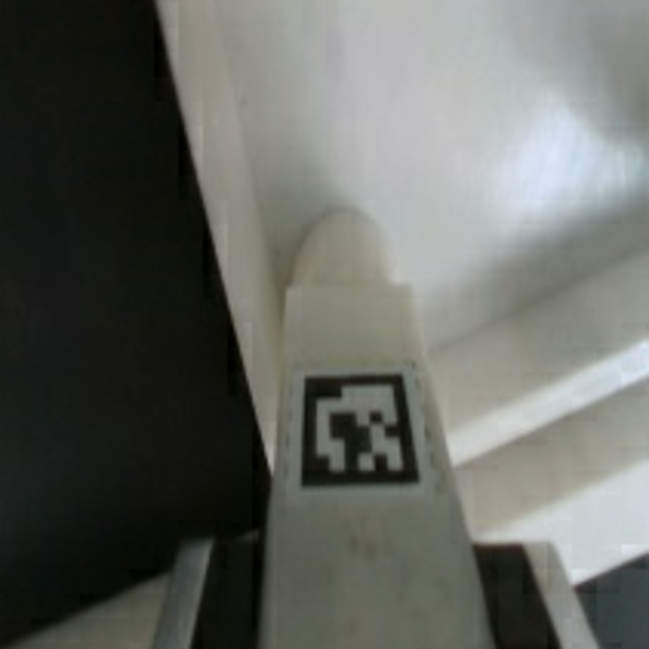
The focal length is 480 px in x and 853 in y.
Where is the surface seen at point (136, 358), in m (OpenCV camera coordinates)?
(-0.059, 0.006, 0.153)

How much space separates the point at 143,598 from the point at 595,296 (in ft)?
0.53

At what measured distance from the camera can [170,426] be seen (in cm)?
16.0

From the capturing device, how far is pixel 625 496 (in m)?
0.14

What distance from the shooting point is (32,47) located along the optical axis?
12.9 cm

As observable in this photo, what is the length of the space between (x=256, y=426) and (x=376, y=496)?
0.09 m

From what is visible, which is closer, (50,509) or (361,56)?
(361,56)

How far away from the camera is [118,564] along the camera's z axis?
174mm

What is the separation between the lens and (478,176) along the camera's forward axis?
14.0 cm

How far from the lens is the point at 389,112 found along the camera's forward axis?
0.14 metres

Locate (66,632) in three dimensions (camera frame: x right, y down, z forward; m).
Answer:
(-0.093, 0.062, 0.177)

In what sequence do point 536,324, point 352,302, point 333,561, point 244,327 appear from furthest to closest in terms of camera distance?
point 536,324 → point 244,327 → point 352,302 → point 333,561

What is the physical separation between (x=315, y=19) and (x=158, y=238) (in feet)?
0.19

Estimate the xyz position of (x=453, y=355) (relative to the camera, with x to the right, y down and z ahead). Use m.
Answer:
(0.040, 0.005, 0.151)

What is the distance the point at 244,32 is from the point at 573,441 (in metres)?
0.11

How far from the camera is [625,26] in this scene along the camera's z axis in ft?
0.43

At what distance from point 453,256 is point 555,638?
0.284 feet

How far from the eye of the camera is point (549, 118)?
137mm

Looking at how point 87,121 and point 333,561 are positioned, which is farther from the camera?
point 87,121

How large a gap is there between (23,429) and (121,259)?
4.9 centimetres

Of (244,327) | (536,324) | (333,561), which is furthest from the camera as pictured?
(536,324)

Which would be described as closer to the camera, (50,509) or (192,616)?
(192,616)

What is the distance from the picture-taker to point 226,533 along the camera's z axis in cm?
17.2
